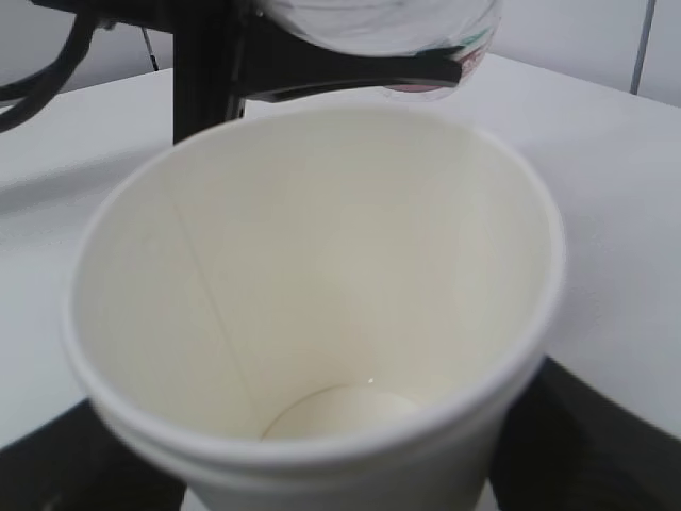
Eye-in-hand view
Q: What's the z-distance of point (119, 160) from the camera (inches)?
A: 18
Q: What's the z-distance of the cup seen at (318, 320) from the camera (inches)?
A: 5
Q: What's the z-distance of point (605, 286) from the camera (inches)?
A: 9
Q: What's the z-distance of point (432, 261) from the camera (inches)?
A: 5
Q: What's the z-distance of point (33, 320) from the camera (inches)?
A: 11
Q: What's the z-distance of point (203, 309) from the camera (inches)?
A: 4
